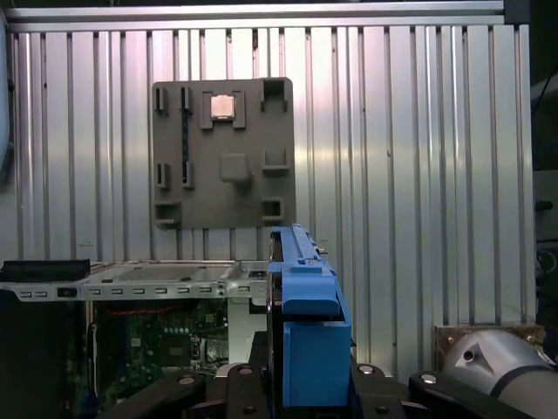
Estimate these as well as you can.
### What's the length of the vector from the spot at pixel (47,393) to the chip at pixel (222,106), in centimeters? No need to be exact. Answer in JSON.
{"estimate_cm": 45}

### From this vantage point, how far off is the spot at pixel (501,333), in centimeters? No need to be exact. Answer in JSON.
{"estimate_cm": 49}

### Determine whether the spot at pixel (365,348) is located at a distance greater than 100 centimeters from the camera. Answer in JSON.
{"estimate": false}

### Give the 3D distance separating the spot at pixel (386,270) and the spot at pixel (163,319). [centimeters] No need to be exact. Answer in JSON.
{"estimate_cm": 33}

### Distance, the spot at pixel (365,348) to the spot at pixel (429,227), in centimeters? No need to be exact. Answer in JSON.
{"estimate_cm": 21}

### the depth at the chip at pixel (222,106), in centimeters? No need to be exact. Answer in JSON.
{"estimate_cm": 50}

### Which one is farther, camera-wise: the spot at pixel (47,393) or the spot at pixel (519,70)? Answer in JSON.
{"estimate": "spot at pixel (519,70)"}

### Check: the spot at pixel (429,227) nearer than 100 centimeters to camera? Answer in JSON.
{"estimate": true}

